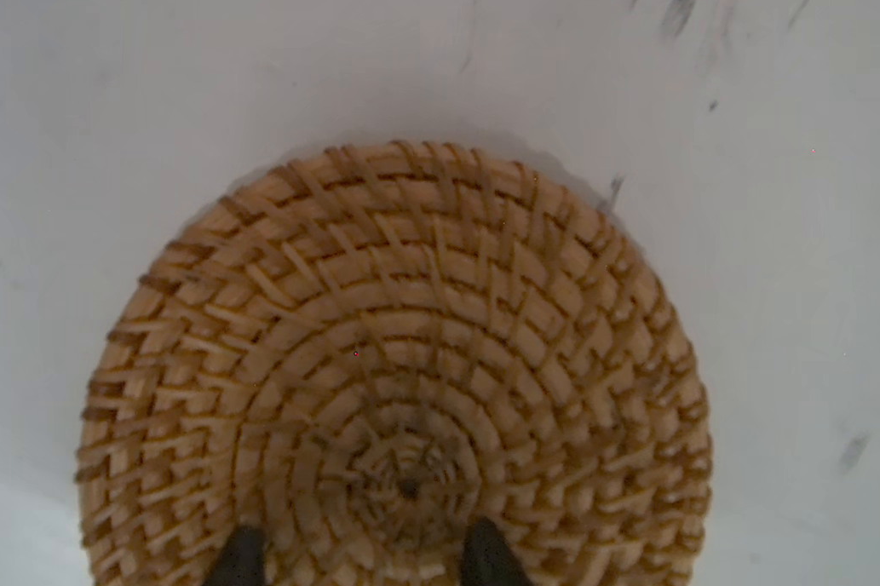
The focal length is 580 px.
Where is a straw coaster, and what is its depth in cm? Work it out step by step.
Position in the image: (402, 353)
Edge pixels: (82, 442), (710, 442)
Size in the image = 710 - 82 = 628 px
True size ≈ 10.4 cm
Depth = focal length × true size / size in the image = 580 × 10.4 / 628 = 9.6 cm
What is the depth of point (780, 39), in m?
0.09
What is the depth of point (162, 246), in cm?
9.4
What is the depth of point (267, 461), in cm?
9.3
